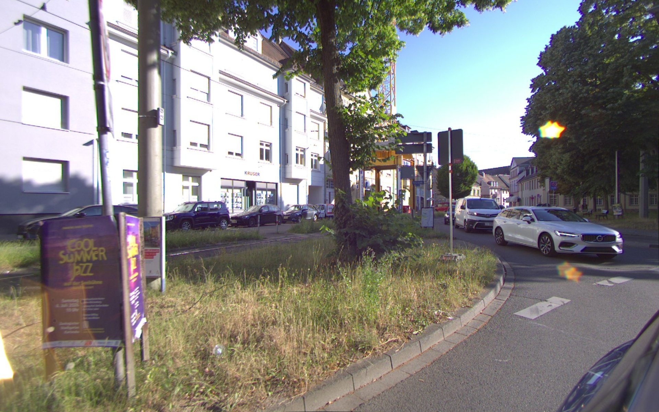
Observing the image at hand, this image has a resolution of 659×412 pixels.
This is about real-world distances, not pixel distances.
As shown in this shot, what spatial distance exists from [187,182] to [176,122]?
151 inches

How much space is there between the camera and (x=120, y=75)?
200 centimetres

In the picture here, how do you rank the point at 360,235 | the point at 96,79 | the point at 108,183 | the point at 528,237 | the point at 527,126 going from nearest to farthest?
the point at 96,79
the point at 360,235
the point at 528,237
the point at 108,183
the point at 527,126

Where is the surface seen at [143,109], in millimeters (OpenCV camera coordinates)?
(-2773, -1362, 5199)

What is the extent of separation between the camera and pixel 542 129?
26.1m

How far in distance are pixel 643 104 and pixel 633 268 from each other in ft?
51.7

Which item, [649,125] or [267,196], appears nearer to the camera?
[649,125]

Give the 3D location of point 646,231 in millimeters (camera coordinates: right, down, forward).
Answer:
(17191, 1503, 18247)

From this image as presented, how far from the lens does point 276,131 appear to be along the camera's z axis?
101 feet

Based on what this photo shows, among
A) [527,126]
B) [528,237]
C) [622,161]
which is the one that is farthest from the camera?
[622,161]

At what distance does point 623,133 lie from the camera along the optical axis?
22887 mm

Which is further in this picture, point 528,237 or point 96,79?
point 528,237

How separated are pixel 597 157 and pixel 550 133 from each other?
10287mm

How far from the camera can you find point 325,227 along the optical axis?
6.17m

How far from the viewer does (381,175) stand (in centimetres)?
4319

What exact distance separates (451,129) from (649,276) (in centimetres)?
497

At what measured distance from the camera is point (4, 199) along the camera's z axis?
584 inches

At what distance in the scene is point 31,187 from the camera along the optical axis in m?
15.8

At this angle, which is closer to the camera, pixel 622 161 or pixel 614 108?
pixel 614 108

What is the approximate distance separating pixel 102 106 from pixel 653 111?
2574 centimetres

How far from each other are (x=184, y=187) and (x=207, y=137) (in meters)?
3.66

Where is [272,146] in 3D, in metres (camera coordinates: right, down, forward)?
(-4.70, -4.80, 30.34)

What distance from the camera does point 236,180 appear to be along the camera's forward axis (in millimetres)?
26805
